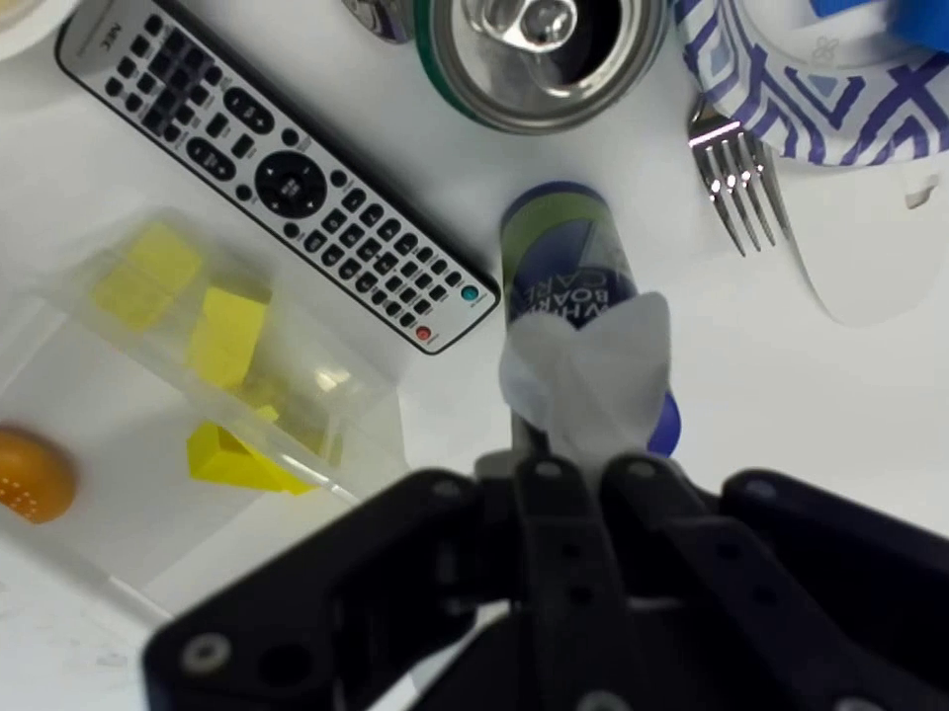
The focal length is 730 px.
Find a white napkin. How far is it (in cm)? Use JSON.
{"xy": [601, 380], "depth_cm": 15.6}
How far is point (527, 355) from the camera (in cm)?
16.5
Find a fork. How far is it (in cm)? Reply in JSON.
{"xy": [732, 172], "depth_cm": 29.8}
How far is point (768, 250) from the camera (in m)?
0.33
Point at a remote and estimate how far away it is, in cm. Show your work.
Pixel: (285, 178)
Opposite edges: (244, 210), (312, 125)
Span in the image = sqrt((312 - 244)**2 + (210 - 125)**2) = 109 px
Real span ~ 4.7 cm
Depth = focal length * real span / span in the image = 730 * 4.7 / 109 = 31.5 cm
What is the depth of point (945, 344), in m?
0.35
